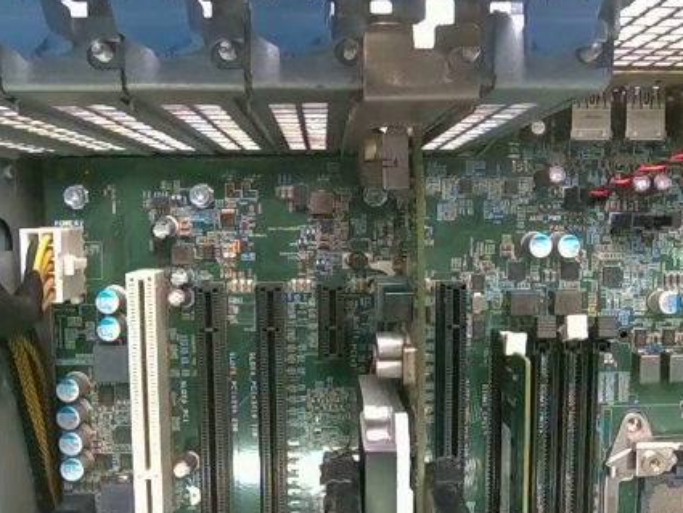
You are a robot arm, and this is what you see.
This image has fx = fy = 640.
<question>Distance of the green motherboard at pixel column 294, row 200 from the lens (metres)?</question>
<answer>0.21</answer>
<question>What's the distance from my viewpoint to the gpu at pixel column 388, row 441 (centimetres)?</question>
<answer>14</answer>
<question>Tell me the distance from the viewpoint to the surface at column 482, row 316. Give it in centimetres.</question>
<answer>22</answer>
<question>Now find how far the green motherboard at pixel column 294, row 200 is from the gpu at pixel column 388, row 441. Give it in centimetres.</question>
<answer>10</answer>
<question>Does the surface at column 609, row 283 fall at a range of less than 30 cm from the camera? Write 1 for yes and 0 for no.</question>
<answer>1</answer>
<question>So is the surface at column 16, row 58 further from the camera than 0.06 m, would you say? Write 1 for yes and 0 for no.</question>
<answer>1</answer>
